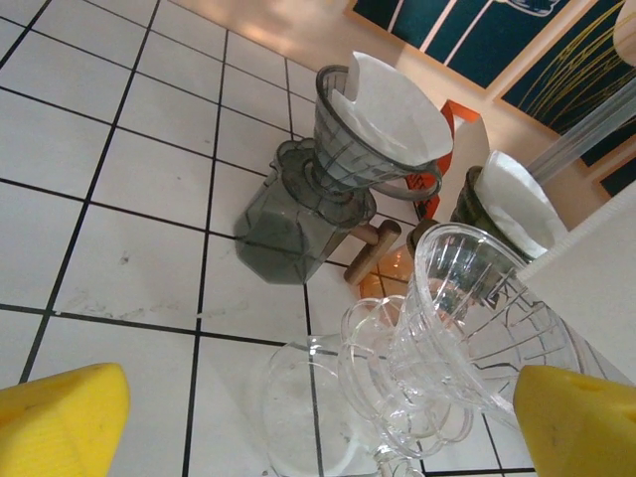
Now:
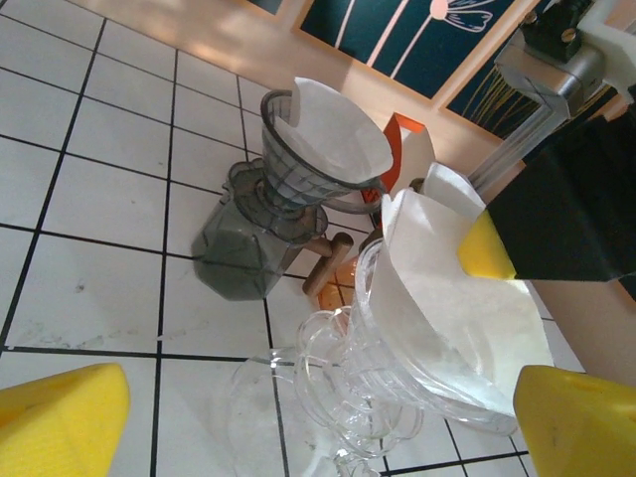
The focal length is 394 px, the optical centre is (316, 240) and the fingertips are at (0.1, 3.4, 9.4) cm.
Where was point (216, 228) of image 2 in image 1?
[260, 208]
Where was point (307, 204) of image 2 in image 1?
[357, 186]
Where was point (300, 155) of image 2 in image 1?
[356, 132]
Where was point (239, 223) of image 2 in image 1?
[284, 204]
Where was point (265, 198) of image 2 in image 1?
[314, 179]
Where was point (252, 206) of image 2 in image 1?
[300, 186]
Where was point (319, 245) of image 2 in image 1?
[365, 232]
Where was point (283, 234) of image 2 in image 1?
[330, 217]
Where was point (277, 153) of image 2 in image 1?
[331, 130]
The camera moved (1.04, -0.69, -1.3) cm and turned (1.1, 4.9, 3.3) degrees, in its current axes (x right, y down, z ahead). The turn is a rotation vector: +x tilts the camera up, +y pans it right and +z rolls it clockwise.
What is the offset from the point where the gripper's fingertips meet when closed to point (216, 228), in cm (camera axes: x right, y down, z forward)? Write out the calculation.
In image 1: (260, 208)
Lens distortion: small, but the parallax is too slight for a reliable depth
Depth ≈ 33.8 cm
Right of the camera = (x - centre x) · depth / focal length = (216 - 316) · 33.8 / 394 = -8.6 cm
Down from the camera = (y - centre y) · depth / focal length = (228 - 240) · 33.8 / 394 = -1.0 cm
From the fingertips = (right, down, depth) - fingertips = (-8.6, -1.0, 33.8) - (0.1, 3.4, 9.4) = (-8.7, -4.4, 24.4) cm
Between the fingers? no
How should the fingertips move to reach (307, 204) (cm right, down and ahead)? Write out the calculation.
In image 1: (357, 186)
Lens distortion: small
Without the rotation = (357, 186) rotated by (-1.1, -4.9, -3.3) degrees = (320, 193)
Parallax in x = 320 - 307 = 13 px
Pixels from centre = 320 - 316 = 4 px
Depth = (focal length · move right - pixels from centre · move ahead) / parallax = (394 · 1.04 - 4 · (-1.3)) / 13 = (409.76 - (-5.2)) / 13 = 414.96 / 13 = 31.9 cm
Right of the camera = (x - centre x) · depth / focal length = (307 - 316) · 31.9 / 394 = -0.7 cm
Down from the camera = (y - centre y) · depth / focal length = (204 - 240) · 31.9 / 394 = -2.9 cm
From the fingertips = (right, down, depth) - fingertips = (-0.7, -2.9, 31.9) - (0.1, 3.4, 9.4) = (-0.8, -6.3, 22.5) cm
Between the fingers? no
